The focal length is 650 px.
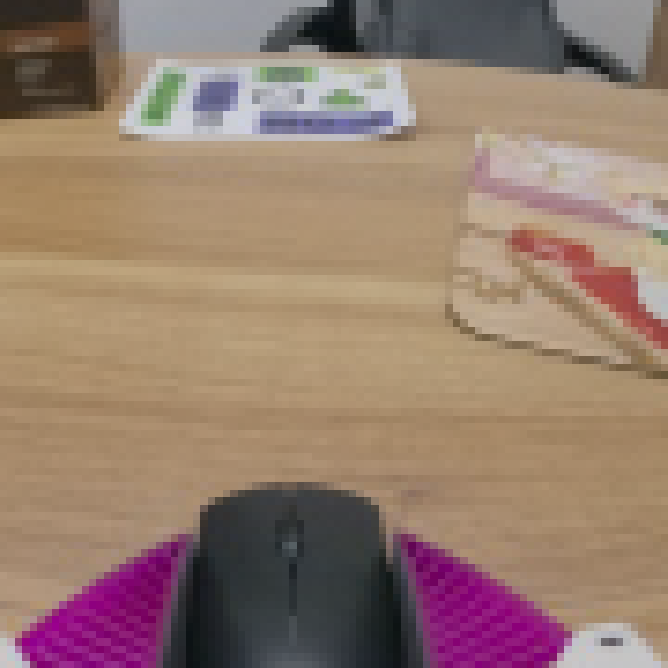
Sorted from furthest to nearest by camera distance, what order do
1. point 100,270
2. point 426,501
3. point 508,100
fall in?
point 508,100 → point 100,270 → point 426,501

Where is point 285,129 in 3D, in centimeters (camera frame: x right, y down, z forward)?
(-3.1, -13.4, 41.3)

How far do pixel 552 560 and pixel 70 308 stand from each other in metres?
0.228

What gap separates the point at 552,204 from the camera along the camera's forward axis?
35.8cm

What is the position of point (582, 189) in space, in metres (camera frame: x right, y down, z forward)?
(0.154, -0.087, 0.373)

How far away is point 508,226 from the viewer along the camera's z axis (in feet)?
1.112

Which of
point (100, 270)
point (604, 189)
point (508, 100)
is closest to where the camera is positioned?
point (100, 270)

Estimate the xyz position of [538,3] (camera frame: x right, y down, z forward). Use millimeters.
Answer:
(359, -561, 977)

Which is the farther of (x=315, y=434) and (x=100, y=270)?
(x=100, y=270)

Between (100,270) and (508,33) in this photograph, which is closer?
(100,270)

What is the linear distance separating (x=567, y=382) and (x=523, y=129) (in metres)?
0.241

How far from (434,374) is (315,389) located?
1.93 inches

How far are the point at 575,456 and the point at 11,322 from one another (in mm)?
248

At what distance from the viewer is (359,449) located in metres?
0.236

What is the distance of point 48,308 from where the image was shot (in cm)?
28.0

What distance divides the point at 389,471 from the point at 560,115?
35.1 centimetres

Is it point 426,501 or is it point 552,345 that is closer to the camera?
point 426,501

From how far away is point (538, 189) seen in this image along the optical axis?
368 millimetres

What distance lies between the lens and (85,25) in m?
0.383

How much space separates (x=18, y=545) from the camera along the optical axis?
0.640 ft

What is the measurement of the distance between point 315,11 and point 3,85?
0.796 meters

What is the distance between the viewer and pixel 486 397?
257mm

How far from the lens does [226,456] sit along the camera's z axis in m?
0.230
